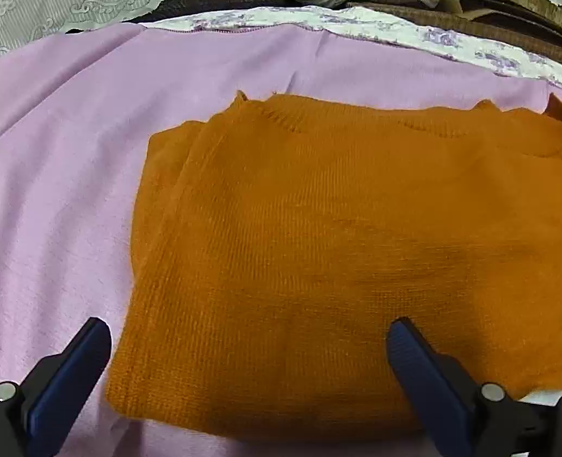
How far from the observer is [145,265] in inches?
4.44

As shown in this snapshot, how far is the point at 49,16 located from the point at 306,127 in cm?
56.2

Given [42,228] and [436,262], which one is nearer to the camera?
[436,262]

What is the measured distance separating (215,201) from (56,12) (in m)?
0.569

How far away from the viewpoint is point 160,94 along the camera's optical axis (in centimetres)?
23.8

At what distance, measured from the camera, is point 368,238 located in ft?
0.408

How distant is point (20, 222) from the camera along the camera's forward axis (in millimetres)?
155

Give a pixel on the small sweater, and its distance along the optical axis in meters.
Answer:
[366,252], 0.120 meters

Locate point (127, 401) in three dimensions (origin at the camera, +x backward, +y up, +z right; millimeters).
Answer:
(-84, -53, -46)

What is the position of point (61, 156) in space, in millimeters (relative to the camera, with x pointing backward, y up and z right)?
(-193, 51, -152)

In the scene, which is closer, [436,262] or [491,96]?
[436,262]

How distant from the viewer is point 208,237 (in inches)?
4.84

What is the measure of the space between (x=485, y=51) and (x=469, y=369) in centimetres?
34.6

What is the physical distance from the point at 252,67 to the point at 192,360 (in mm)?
242

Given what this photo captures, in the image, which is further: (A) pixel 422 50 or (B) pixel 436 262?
(A) pixel 422 50

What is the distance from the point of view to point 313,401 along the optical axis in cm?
9.2

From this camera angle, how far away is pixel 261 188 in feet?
0.479

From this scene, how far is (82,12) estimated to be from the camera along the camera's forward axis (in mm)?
402
